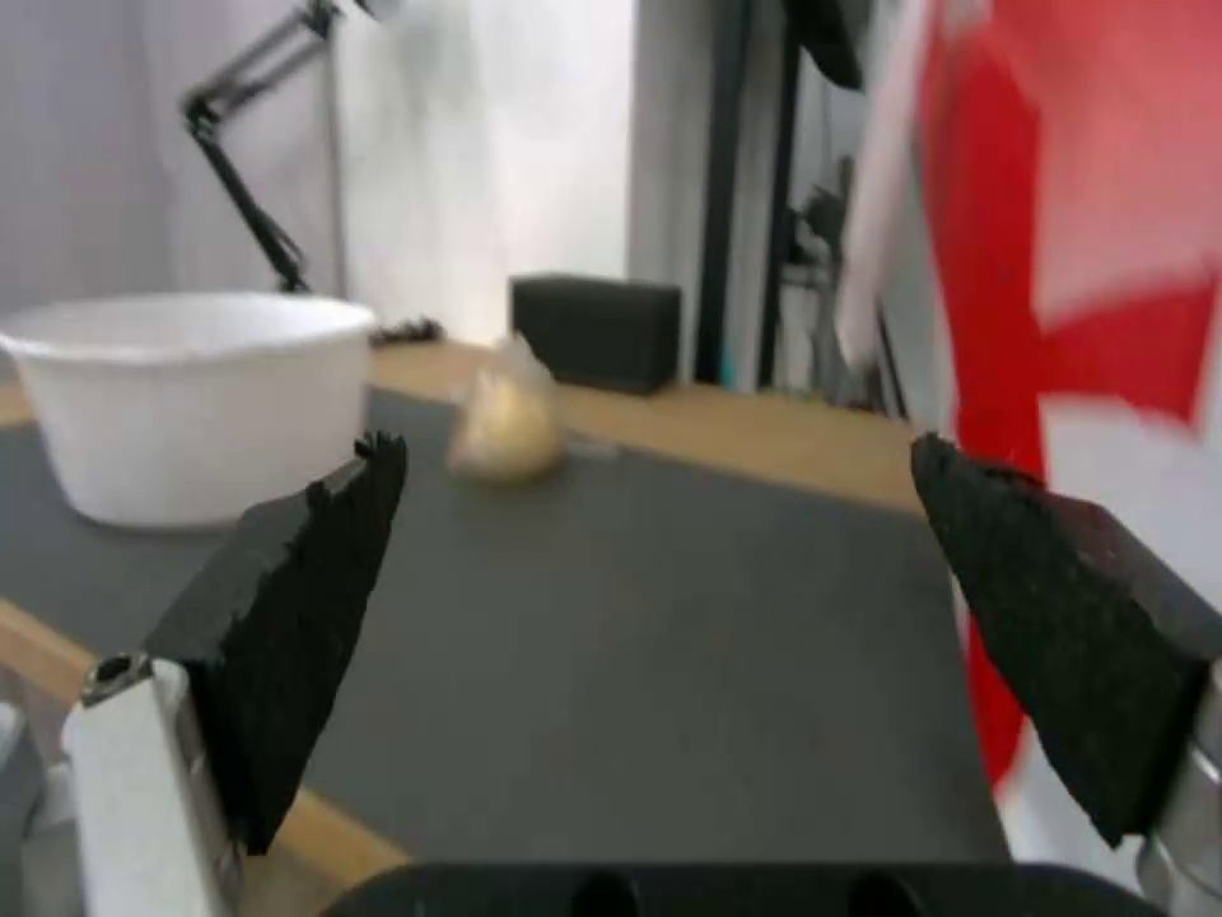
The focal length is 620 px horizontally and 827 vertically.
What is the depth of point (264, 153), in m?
1.053
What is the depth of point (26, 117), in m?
0.910
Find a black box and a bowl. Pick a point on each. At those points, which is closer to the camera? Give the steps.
Black box: pixel (600, 333), depth ≈ 76.2 cm
Bowl: pixel (189, 409), depth ≈ 37.7 cm
Depths: 37.7 < 76.2
Closer: bowl
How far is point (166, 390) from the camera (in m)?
0.370
